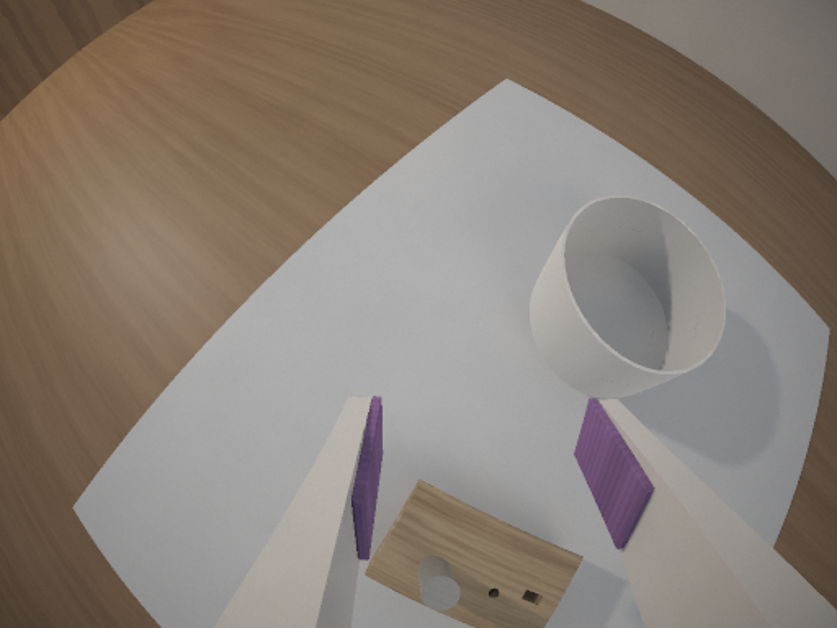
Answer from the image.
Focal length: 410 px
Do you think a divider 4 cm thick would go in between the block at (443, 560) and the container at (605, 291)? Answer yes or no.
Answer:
yes
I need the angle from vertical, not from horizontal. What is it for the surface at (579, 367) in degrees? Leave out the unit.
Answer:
1
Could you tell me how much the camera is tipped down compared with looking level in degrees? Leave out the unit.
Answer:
67
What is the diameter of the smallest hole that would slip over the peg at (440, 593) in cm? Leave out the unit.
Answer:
1
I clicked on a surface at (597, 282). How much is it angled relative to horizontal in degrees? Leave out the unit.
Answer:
0
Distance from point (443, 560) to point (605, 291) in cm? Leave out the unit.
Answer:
15
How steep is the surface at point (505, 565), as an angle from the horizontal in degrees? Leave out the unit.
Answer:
0
